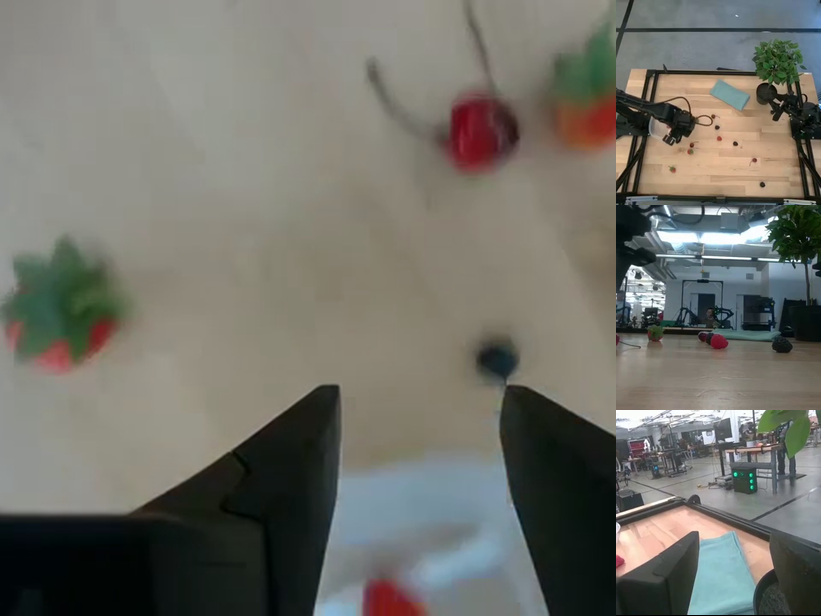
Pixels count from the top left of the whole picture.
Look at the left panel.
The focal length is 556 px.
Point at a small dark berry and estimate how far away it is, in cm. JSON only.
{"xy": [496, 361], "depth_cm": 20.2}
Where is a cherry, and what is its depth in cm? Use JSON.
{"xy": [481, 130], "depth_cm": 17.1}
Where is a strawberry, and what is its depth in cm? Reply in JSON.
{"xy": [59, 308], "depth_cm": 17.3}
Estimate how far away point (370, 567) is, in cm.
21.8
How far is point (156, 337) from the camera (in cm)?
20.5
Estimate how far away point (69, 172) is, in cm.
19.3
